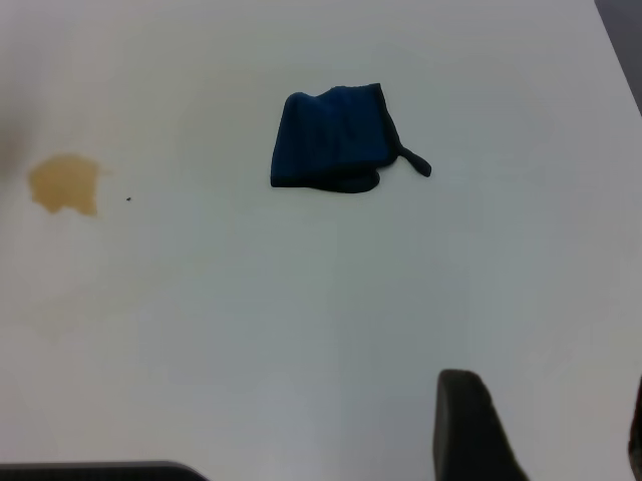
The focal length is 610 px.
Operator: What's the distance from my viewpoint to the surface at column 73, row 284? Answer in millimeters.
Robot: Roughly 538 mm
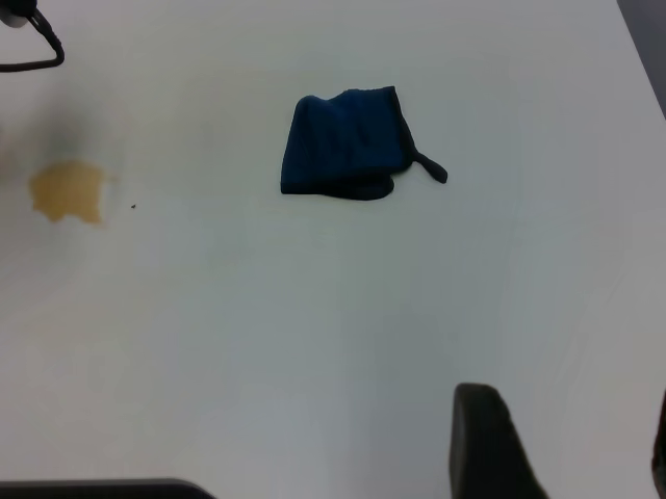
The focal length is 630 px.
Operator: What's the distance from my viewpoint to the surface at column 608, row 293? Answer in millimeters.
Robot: Roughly 525 mm
